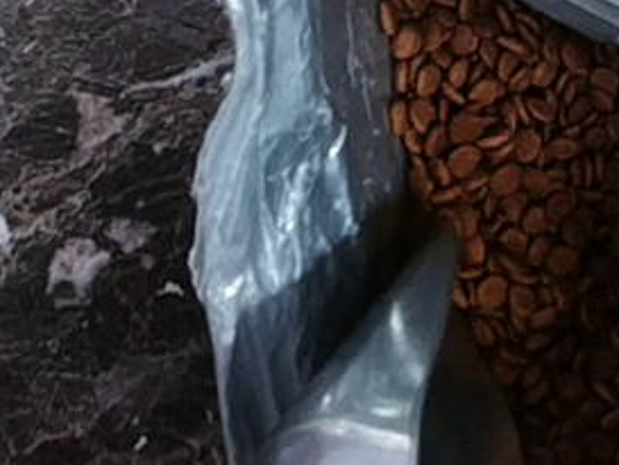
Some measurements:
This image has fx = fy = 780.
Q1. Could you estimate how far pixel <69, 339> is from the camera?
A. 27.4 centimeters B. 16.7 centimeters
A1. B. 16.7 centimeters

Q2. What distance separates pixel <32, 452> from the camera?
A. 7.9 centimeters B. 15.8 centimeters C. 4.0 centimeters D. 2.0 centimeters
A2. B. 15.8 centimeters

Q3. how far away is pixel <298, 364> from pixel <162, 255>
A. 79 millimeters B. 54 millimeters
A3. B. 54 millimeters

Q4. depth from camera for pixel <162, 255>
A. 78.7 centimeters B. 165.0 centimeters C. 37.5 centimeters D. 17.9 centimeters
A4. D. 17.9 centimeters

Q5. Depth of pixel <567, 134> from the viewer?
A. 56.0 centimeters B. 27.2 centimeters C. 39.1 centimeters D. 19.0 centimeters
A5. D. 19.0 centimeters

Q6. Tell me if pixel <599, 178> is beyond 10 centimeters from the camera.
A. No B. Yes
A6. B. Yes

